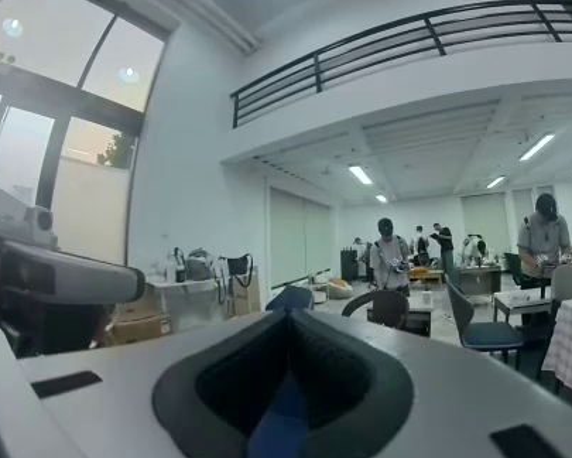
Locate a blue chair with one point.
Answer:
[489, 334]

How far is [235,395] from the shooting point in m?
0.073

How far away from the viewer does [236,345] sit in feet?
0.250

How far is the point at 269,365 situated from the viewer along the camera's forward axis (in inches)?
3.66

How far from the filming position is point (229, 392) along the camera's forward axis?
7.0 cm

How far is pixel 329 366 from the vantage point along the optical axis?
0.081m

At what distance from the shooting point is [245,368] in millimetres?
78

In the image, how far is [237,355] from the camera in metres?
0.074

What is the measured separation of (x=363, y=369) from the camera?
0.065 m
